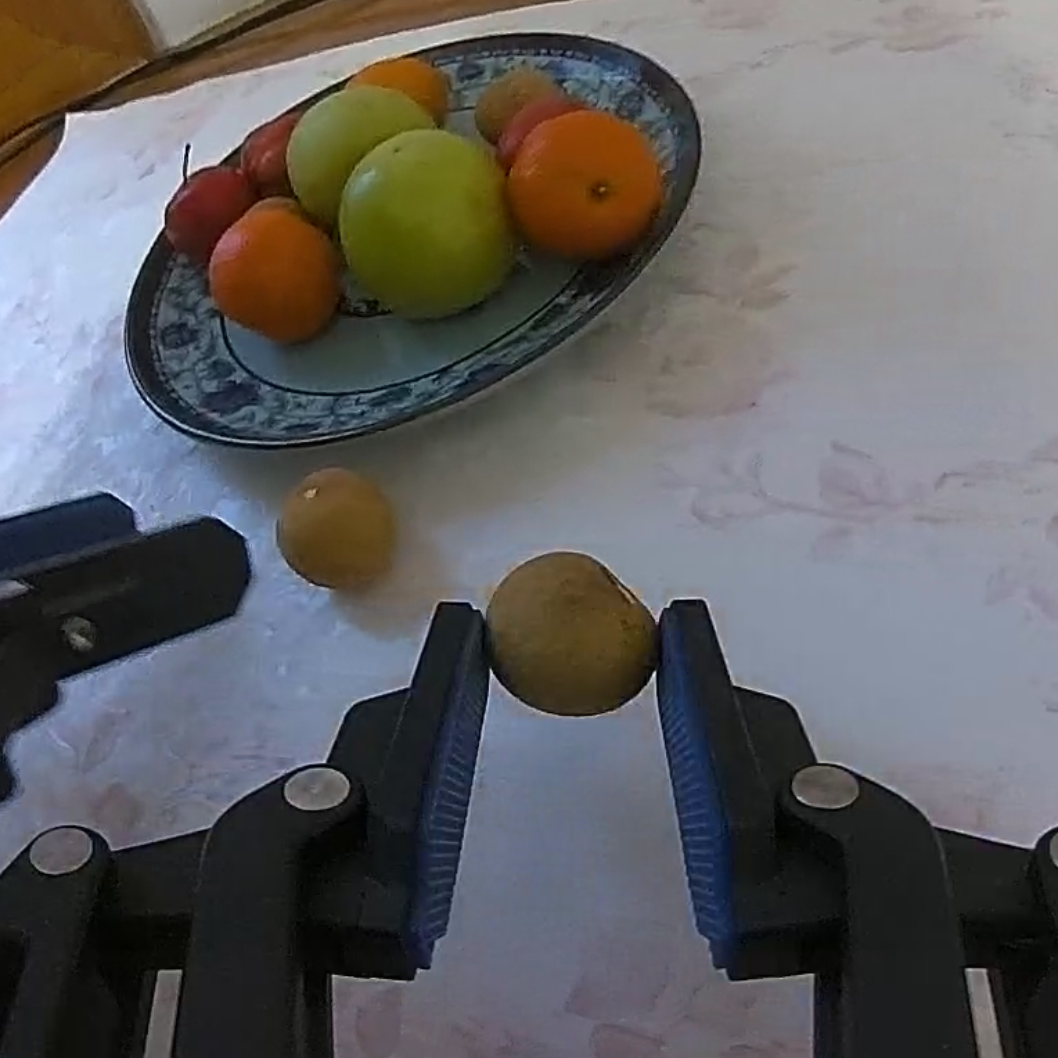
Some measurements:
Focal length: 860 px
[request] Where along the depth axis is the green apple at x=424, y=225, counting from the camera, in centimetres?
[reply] 18.9
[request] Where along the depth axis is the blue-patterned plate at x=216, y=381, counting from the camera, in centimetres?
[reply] 22.0
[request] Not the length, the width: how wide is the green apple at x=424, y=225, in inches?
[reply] 1.6
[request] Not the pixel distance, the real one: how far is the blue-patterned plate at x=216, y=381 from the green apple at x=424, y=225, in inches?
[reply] 3.1
